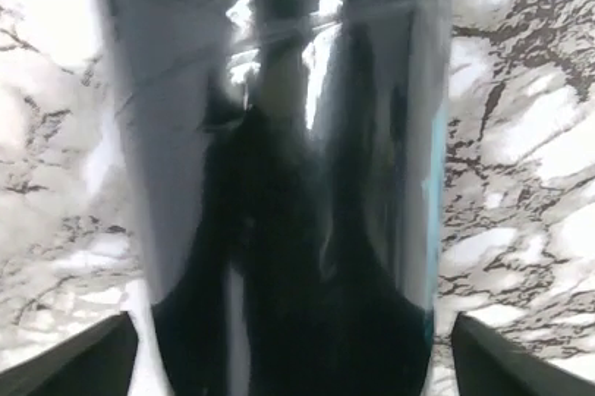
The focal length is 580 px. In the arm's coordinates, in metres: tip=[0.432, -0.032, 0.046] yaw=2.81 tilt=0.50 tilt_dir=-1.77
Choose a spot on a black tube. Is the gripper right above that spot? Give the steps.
Black tube: pixel (279, 27)
Spot straight below the gripper: (293, 330)
Gap right in the picture: about 0.003 m
Gap up in the picture: about 0.073 m
Picture right, in the arm's axes = (cos(yaw), sin(yaw)) = (cos(2.81), sin(2.81)) = (-0.946, 0.326)
Picture up, in the arm's axes = (-sin(yaw), cos(yaw)) = (-0.326, -0.946)
Move = gap right * picture right + gap up * picture up = 0.003 * (-0.946, 0.326) + 0.073 * (-0.326, -0.946) = (-0.027, -0.068) m
New position = tip + move = (0.432, -0.032) + (-0.027, -0.068) = (0.405, -0.100) m
Length of the move = sqrt((-0.027)^2 + (-0.068)^2) = 0.073 m
Lined up (within 0.02 m)? 0.073 >= 0.02, so no
